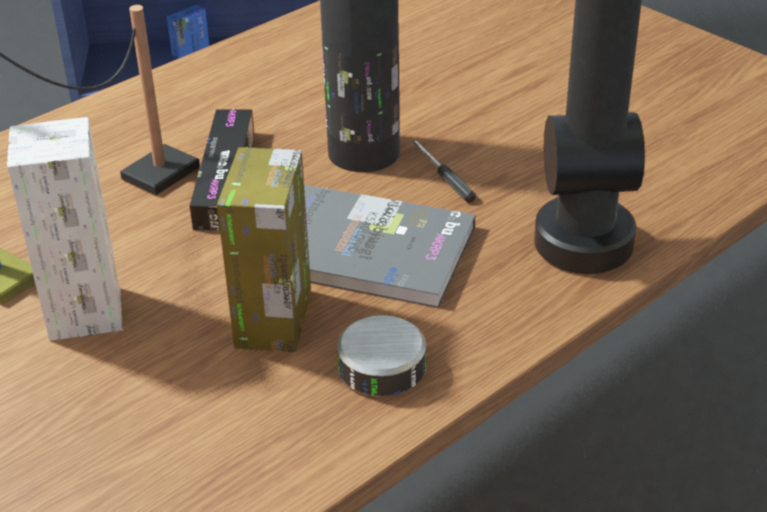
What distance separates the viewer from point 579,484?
2064 millimetres

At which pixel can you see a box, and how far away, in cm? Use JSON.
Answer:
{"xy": [219, 163], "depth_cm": 143.6}

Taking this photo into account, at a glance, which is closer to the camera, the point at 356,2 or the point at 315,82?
the point at 356,2

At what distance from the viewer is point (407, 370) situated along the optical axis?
1161mm

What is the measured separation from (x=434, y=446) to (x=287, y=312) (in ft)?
0.627

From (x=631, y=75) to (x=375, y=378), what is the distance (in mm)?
384

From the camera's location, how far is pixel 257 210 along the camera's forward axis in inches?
44.31

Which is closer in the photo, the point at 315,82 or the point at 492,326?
the point at 492,326

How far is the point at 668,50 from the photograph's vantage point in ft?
5.586

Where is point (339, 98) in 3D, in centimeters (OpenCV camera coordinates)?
(-5.1, -18.0, 142.5)

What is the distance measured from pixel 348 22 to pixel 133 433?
50.7 cm

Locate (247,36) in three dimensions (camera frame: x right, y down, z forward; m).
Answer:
(-0.192, -0.309, 1.755)

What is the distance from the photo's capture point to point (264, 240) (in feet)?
3.758

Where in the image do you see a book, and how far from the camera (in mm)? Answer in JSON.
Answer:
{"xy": [383, 245], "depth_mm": 1333}

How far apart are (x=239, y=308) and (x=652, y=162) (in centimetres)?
56.3

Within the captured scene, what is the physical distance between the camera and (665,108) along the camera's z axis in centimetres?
158.1

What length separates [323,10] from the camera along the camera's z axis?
1374mm

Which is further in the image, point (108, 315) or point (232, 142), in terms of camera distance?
point (232, 142)

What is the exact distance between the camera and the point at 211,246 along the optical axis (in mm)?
1367
